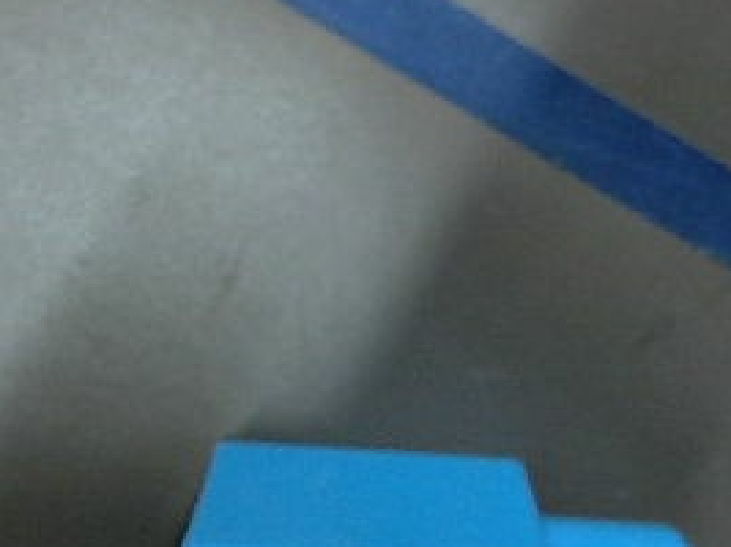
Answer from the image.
The surface at (636, 400) has a depth from the camera of 15.4 centimeters.
The surface at (381, 381) has a depth from the camera of 15.3 centimeters.
The surface at (704, 236) has a depth from the camera of 14.9 centimeters.
The surface at (647, 343) has a depth from the camera of 15.2 centimeters.
The surface at (590, 397) has a depth from the camera of 15.4 centimeters.
